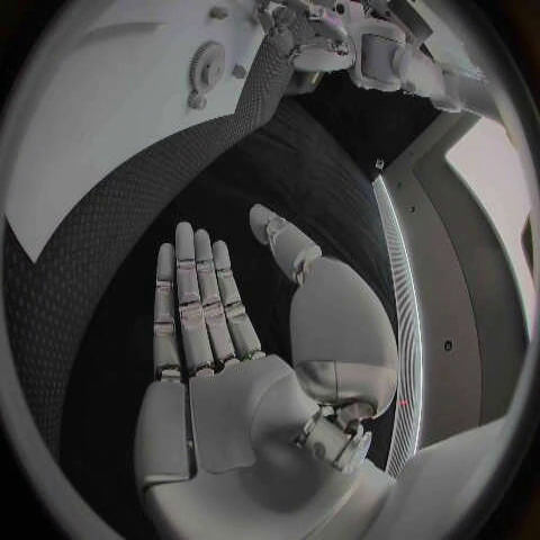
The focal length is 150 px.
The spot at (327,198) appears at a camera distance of 1282 mm.
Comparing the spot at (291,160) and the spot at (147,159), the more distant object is the spot at (291,160).
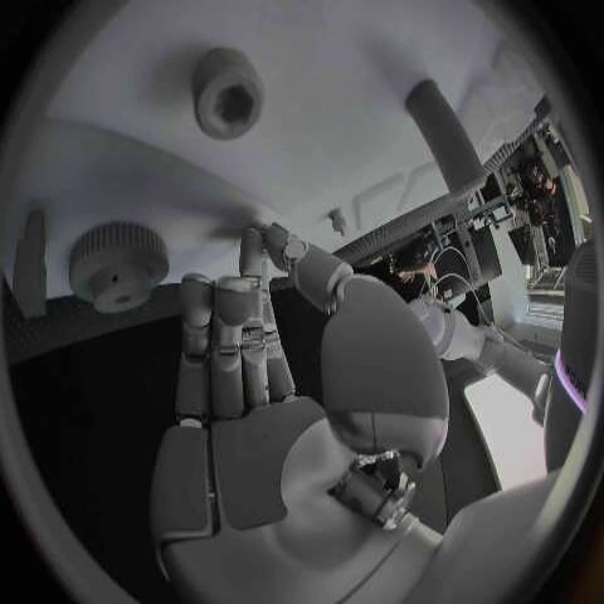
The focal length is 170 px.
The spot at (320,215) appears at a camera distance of 149 mm.
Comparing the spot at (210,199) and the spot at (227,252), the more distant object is the spot at (227,252).
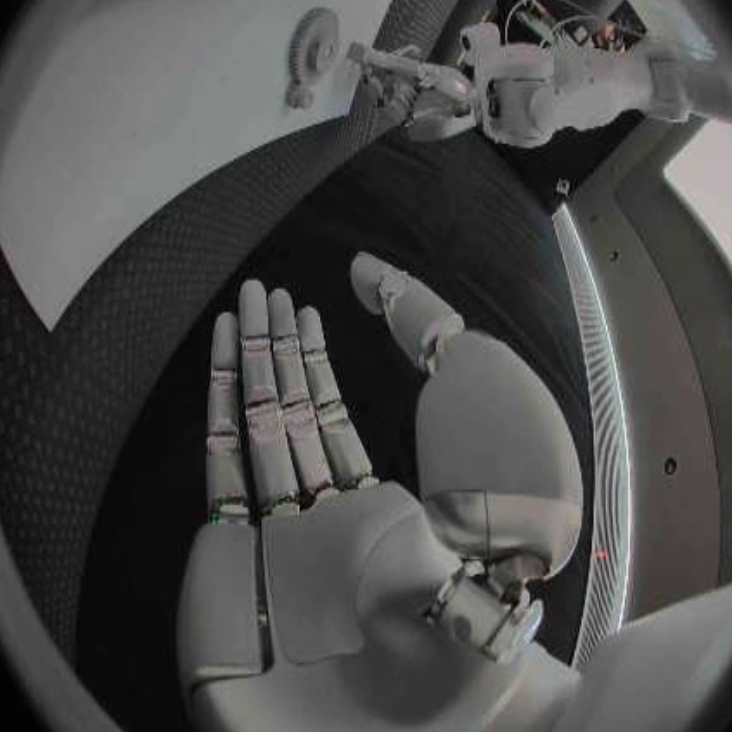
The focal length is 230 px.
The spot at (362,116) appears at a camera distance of 329 mm.
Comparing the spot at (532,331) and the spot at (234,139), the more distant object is the spot at (532,331).
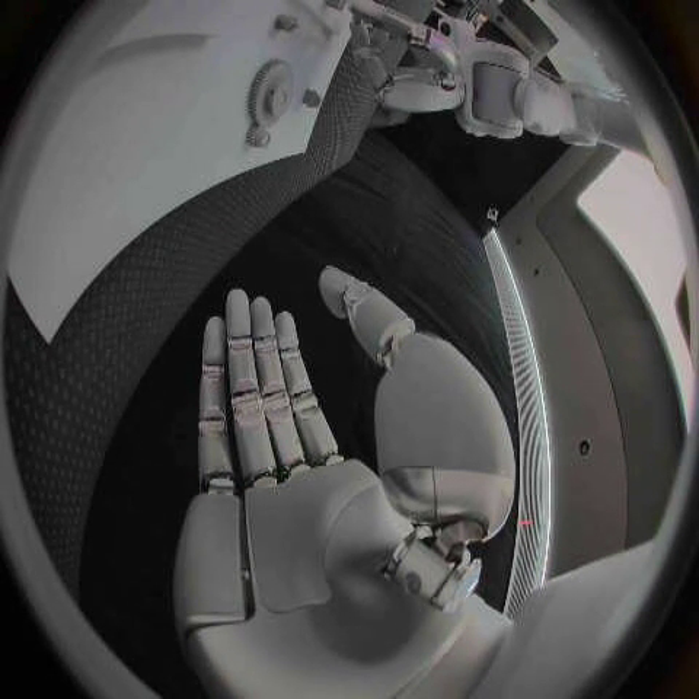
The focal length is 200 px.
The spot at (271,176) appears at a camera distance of 241 mm.
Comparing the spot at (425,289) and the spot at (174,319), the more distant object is the spot at (425,289).
